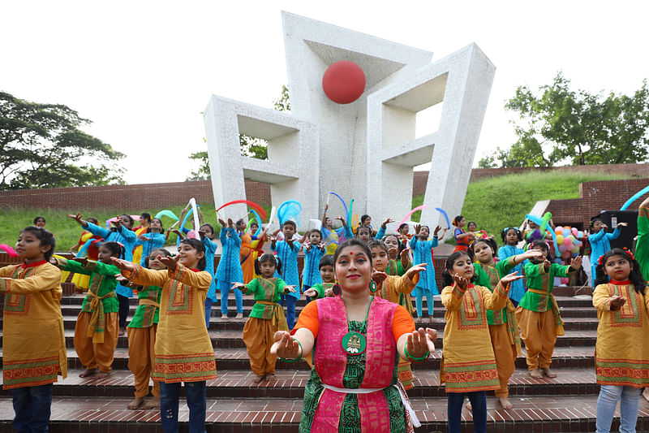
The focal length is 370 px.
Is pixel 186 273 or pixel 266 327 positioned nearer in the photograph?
pixel 186 273

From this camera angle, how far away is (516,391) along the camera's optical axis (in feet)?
12.8

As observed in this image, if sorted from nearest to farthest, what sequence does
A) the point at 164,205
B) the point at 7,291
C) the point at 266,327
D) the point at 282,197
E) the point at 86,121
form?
the point at 7,291
the point at 266,327
the point at 282,197
the point at 164,205
the point at 86,121

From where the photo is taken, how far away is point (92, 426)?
11.0ft

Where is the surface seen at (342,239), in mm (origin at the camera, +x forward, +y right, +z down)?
(8086, 394, 490)

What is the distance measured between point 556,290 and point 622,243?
2.69m

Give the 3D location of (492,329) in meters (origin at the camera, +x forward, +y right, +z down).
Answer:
(3.57, 1.60, 1.08)

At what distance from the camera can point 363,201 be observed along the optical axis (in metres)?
14.7

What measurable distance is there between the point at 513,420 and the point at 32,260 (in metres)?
4.32

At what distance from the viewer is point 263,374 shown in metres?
4.15

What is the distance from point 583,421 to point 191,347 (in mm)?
3469

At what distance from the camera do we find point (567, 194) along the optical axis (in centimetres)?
1648

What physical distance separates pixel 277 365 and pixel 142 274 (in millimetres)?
2456

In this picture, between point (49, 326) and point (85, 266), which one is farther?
point (85, 266)

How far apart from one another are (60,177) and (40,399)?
26.7 meters

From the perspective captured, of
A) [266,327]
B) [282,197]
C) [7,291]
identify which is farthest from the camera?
[282,197]

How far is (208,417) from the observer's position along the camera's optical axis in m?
3.41

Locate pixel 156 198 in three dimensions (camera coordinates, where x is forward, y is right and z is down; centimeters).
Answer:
(2039, -916, -97)

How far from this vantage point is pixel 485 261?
372cm

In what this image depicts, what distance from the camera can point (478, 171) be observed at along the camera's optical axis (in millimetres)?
20922

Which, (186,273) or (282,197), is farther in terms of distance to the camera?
(282,197)

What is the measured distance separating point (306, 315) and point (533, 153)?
30537mm

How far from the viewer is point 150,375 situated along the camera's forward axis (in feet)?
12.1
